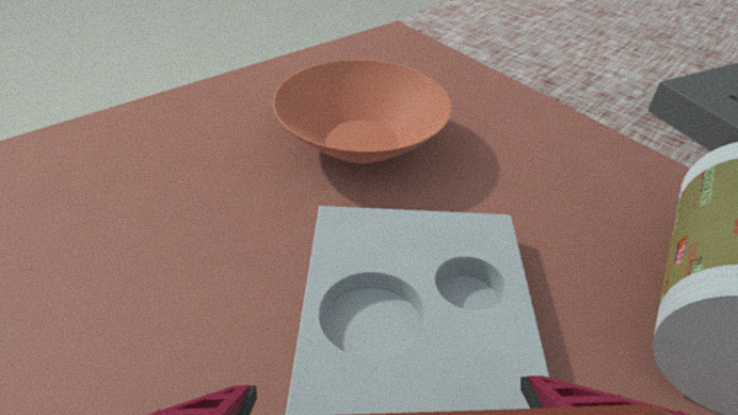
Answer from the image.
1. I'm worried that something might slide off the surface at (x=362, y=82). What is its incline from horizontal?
Around 45°.
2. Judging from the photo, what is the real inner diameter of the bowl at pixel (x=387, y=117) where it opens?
Around 9.6 centimetres.
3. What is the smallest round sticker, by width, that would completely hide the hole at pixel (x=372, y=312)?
Around 4.1 centimetres.
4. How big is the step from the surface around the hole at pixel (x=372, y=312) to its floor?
Around 1.0 centimetres.
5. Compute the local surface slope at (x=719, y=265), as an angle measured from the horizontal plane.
Around 44°.
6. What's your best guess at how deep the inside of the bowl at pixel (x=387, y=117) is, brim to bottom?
Around 2.7 centimetres.
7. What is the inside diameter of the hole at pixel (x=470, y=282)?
Around 2.9 centimetres.
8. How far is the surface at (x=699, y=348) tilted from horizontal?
Around 90°.
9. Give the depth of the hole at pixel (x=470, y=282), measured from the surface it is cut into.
Around 1.2 centimetres.
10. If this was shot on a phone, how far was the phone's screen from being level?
Around 49°.
